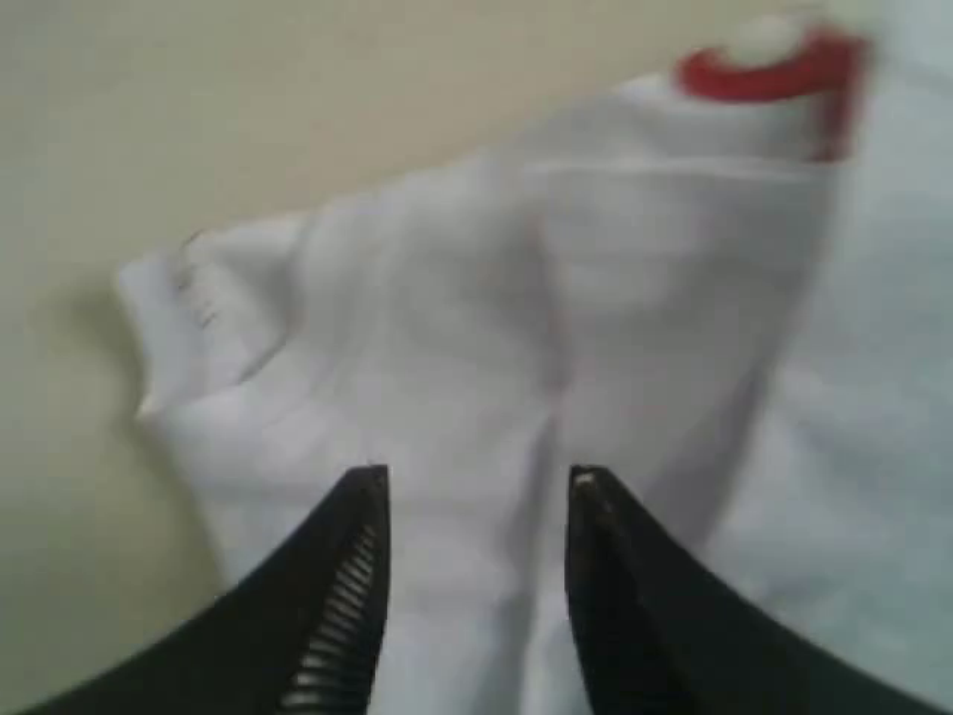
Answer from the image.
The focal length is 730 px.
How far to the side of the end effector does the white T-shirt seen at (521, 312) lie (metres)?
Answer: Right 0.011 metres
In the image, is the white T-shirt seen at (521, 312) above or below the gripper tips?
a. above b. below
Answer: a. above
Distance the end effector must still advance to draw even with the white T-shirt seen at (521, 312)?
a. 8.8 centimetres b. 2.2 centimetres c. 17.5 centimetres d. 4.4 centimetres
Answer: a. 8.8 centimetres
